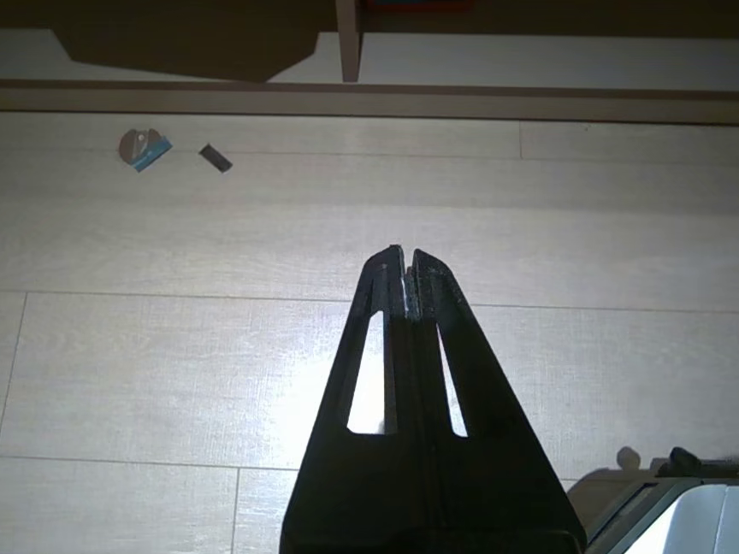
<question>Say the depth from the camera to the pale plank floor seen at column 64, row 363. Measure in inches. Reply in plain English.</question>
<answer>The z-distance from the camera to the pale plank floor seen at column 64, row 363 is 24.8 in.</answer>
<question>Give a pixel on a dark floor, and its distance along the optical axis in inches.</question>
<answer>This photo doesn't show any dark floor.</answer>
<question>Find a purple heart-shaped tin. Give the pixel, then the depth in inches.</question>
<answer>I can't tell, because I don't see any purple heart-shaped tin.</answer>
